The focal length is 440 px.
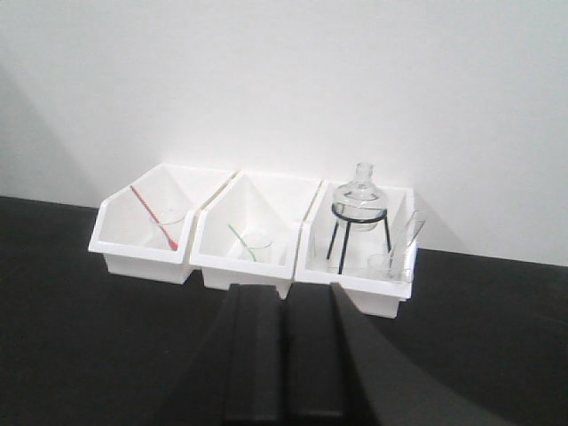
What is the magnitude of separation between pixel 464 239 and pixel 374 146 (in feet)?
0.728

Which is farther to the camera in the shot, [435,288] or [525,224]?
[525,224]

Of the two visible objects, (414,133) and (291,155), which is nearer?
(414,133)

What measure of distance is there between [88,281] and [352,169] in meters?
0.458

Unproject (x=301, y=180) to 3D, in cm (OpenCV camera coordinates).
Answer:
(3.0, -3.2, 76.8)

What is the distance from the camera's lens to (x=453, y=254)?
75.1 cm

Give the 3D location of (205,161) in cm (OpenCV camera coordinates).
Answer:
(-14.5, -6.8, 80.5)

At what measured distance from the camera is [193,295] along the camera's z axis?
641mm

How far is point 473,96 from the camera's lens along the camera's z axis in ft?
2.152

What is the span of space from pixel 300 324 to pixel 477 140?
26.10 inches

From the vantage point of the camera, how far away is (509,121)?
2.157 feet

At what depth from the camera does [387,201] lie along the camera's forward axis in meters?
0.615

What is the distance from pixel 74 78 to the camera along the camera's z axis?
799mm

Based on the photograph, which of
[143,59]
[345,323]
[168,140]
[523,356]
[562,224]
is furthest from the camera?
[168,140]

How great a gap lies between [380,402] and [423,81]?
661 millimetres

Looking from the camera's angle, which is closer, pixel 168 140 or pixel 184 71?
pixel 184 71

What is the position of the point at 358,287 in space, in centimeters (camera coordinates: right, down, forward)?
(9.6, 11.6, 56.7)

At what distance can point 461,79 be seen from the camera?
65.1 cm

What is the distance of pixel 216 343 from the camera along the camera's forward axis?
0.298ft

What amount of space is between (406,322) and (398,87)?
34.9 centimetres

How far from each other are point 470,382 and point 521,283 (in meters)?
0.247

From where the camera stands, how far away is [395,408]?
6.6 centimetres

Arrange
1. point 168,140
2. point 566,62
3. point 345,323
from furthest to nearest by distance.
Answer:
point 168,140
point 566,62
point 345,323
